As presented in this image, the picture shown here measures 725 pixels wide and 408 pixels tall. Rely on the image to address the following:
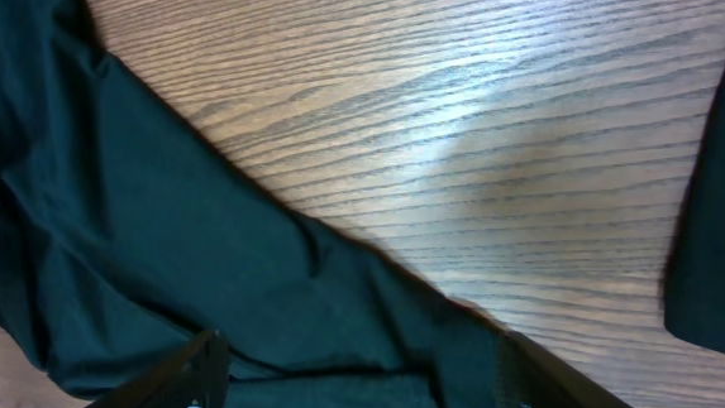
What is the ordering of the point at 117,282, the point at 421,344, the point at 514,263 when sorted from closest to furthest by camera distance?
the point at 514,263 → the point at 421,344 → the point at 117,282

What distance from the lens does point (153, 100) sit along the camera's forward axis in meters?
0.295

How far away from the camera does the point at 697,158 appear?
0.198 metres

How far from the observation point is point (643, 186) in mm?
208

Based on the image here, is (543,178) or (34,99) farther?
(34,99)

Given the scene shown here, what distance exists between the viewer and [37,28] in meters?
0.306

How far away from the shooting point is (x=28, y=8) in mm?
307

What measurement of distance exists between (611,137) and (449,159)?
8.2 centimetres

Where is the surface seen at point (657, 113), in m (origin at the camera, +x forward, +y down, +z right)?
(0.199, -0.044, 0.144)

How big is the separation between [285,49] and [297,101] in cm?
3.3

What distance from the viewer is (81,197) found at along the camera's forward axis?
325mm

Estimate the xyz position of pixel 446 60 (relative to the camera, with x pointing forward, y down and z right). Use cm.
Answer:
(22.6, -7.9, 4.6)

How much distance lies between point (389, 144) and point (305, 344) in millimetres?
156

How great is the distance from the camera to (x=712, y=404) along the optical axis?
0.721 ft

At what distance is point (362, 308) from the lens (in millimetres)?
270

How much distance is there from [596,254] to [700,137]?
74 millimetres

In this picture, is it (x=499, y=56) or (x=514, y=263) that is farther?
(x=514, y=263)

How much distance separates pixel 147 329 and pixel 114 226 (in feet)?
0.294

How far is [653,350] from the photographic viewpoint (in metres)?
0.223

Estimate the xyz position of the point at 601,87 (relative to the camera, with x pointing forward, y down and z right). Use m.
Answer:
(0.204, -0.058, 0.119)

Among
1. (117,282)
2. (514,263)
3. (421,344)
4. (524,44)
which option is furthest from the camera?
(117,282)

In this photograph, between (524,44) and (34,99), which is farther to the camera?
(34,99)

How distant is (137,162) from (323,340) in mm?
195
